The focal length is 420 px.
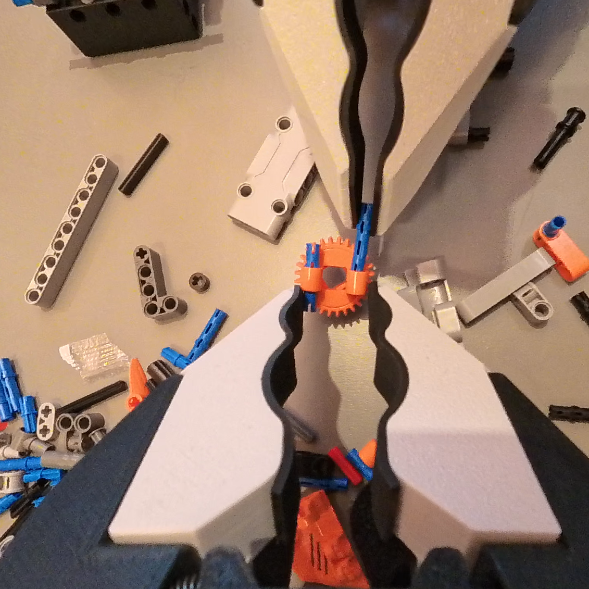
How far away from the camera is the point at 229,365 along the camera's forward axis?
0.320 ft

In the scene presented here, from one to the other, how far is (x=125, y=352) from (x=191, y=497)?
0.426 ft

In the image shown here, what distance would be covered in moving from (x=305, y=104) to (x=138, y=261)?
0.101 m

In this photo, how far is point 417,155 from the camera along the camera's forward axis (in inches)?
4.64

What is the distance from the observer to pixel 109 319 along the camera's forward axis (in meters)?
0.190

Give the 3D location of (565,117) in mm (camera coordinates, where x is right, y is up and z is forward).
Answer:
(105, 66, 158)

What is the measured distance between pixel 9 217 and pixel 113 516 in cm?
19.3

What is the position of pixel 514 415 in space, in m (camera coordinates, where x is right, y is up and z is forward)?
(0.044, -0.024, 0.077)

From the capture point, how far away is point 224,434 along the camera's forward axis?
78 millimetres

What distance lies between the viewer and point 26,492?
0.577ft

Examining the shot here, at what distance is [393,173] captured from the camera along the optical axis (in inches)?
4.74

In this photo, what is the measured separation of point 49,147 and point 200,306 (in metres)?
0.110

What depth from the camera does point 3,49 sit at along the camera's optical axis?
0.237 m

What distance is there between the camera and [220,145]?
19.7 cm

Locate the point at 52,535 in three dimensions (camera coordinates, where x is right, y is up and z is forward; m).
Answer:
(-0.035, -0.036, 0.063)

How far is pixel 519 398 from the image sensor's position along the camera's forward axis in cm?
8.1
